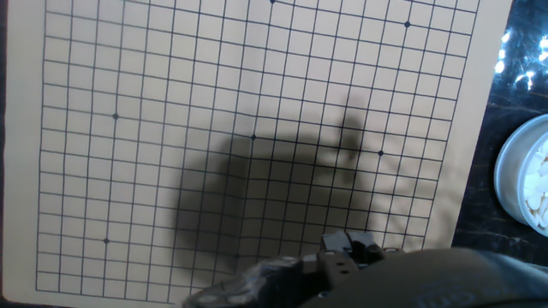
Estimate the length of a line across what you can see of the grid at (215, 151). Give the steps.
Real size ≈ 42.5 cm
Endpoints: (40, 151), (444, 151)
Size in pixels = 444 - 40 = 404 px
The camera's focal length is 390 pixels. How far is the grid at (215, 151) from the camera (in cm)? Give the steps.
Distance = focal length · real size / size in pixels = 390 · 42.5 / 404 = 41.0 cm
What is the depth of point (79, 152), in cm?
39.8
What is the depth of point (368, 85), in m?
0.407
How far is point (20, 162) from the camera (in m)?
0.396
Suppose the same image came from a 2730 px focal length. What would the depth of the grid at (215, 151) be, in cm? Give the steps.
Distance = focal length · real size / size in pixels = 2730 · 42.5 / 404 = 287.2 cm
